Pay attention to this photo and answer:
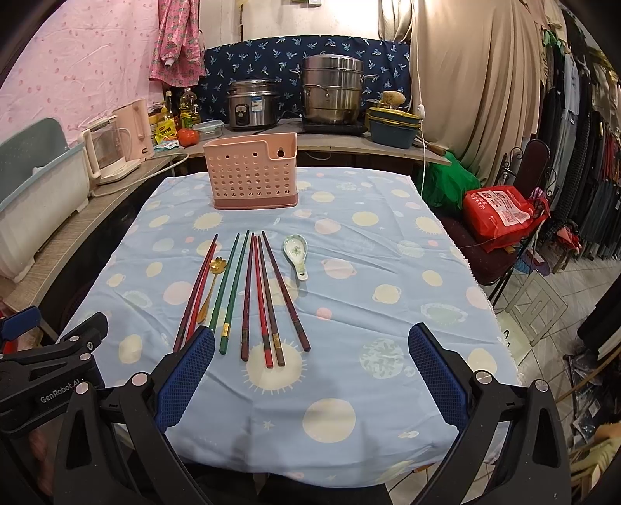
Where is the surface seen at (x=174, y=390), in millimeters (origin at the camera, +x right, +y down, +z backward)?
(-50, 47, -68)

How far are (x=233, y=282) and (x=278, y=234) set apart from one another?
129 mm

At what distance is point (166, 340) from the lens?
25.1 cm

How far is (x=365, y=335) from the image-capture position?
0.883ft

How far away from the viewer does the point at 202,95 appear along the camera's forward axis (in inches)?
42.22

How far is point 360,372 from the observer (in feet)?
0.766

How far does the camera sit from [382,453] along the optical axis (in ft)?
0.545

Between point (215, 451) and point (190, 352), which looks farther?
point (215, 451)

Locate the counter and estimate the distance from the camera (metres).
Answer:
(388, 249), 0.388 metres

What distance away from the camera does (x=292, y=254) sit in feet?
1.221

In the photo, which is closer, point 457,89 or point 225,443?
point 225,443

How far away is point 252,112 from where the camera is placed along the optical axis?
0.921 meters

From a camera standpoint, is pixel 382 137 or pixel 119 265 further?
pixel 382 137

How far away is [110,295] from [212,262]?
20.1cm

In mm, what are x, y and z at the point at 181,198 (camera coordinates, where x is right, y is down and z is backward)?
(-339, -163, -544)

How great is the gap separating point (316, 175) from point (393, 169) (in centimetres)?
47.8

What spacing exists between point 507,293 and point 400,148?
3.552 ft

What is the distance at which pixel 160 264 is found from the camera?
35.6 cm
